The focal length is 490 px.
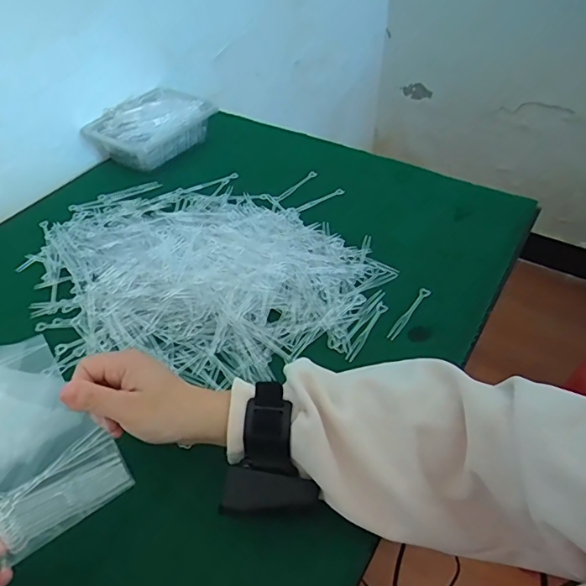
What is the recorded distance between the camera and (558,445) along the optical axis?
30.3cm

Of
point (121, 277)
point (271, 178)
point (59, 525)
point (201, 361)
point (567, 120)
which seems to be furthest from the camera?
point (567, 120)

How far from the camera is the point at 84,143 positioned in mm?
729

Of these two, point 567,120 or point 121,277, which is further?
point 567,120

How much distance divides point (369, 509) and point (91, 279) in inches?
15.22

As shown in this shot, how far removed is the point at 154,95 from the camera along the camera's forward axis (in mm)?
771

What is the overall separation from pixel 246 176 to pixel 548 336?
1137 millimetres

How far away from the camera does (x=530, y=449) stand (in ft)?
1.041

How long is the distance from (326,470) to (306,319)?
7.41 inches

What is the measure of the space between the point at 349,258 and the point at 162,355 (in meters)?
0.242

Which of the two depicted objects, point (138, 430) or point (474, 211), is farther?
point (474, 211)

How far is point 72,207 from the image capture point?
67.7cm

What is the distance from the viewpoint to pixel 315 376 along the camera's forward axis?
39.4cm

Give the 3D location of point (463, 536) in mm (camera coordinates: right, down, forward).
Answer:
(128, 182, 365)

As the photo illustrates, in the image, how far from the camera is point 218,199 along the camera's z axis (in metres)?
0.677

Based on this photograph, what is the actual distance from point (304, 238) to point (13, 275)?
35.2cm

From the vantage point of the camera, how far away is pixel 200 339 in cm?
50.7

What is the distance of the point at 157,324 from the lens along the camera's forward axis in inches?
20.20

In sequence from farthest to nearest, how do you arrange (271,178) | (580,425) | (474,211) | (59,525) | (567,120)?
(567,120) > (271,178) > (474,211) > (59,525) > (580,425)

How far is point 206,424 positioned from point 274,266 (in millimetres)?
221

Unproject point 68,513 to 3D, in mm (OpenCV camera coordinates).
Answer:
(-161, 158, 351)

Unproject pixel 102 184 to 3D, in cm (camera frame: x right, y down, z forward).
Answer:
(-28.1, -16.0, 71.9)

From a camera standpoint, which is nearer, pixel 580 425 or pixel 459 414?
pixel 580 425
